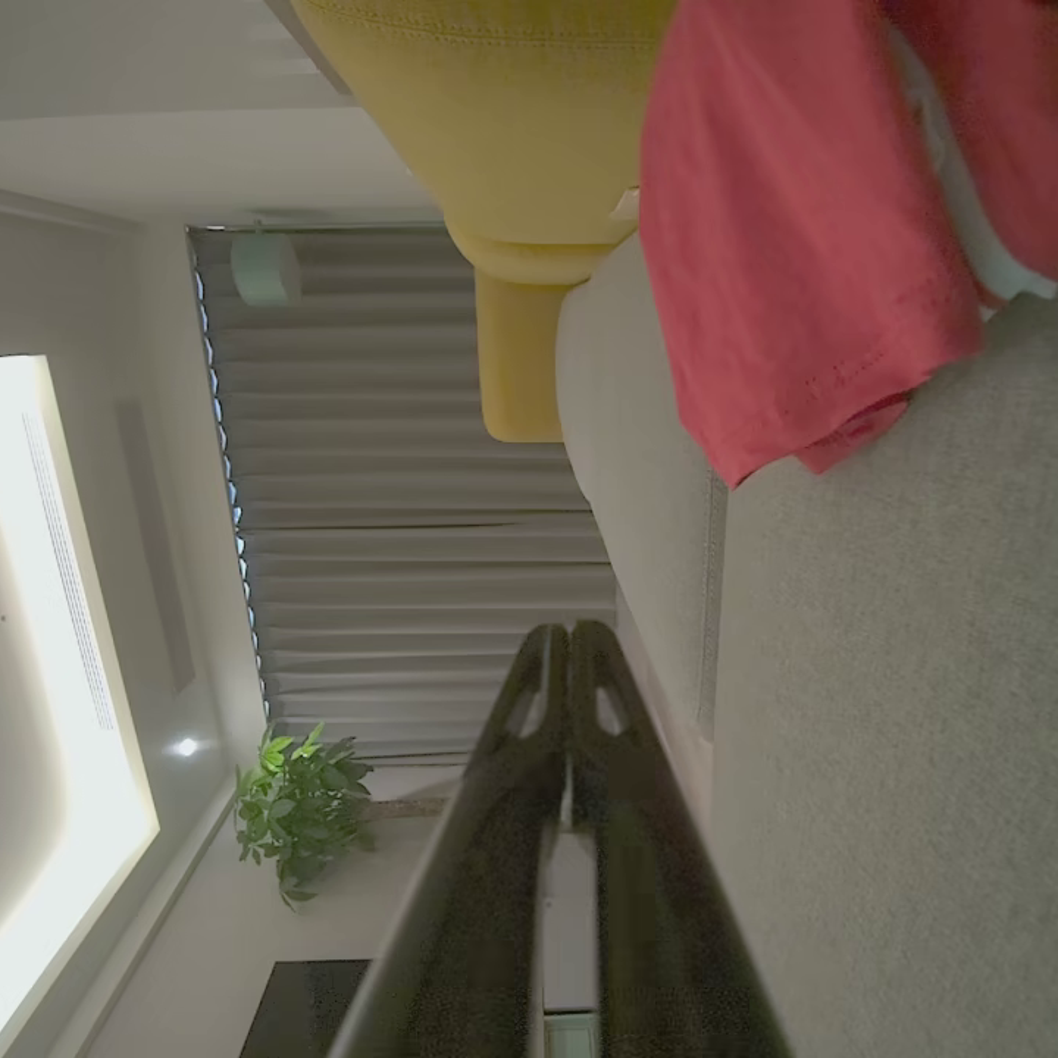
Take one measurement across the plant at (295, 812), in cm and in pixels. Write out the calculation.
True size ≈ 74.1 cm
Edges: (241, 856), (359, 761)
Apparent size = sqrt((359 - 241)^2 + (856 - 761)^2) = 151 px
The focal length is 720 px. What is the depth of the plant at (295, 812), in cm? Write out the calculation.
Depth = focal length * true size / apparent size = 720 * 74.1 / 151 = 353.3 cm
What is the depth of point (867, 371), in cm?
19.3
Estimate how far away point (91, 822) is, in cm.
322.5
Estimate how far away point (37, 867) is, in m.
2.872
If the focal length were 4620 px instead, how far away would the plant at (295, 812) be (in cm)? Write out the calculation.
Depth = focal length * true size / apparent size = 4620 * 74.1 / 151 = 2267.2 cm
